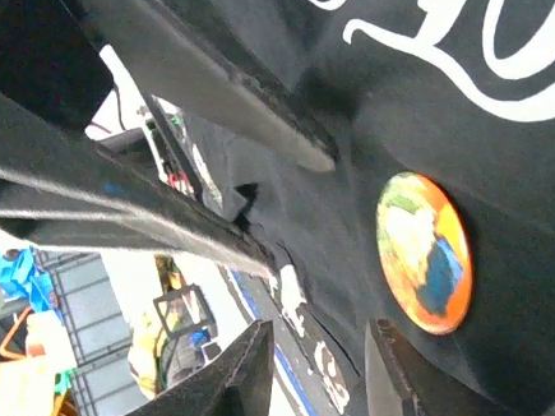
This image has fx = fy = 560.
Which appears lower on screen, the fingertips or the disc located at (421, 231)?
The fingertips
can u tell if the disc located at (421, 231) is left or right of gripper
Right
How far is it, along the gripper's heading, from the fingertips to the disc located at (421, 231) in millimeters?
16mm
